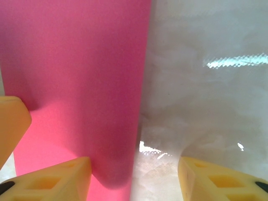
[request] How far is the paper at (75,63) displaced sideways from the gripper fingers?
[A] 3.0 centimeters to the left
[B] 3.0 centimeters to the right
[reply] A
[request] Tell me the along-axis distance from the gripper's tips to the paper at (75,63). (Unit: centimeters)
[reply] 1.4 centimeters
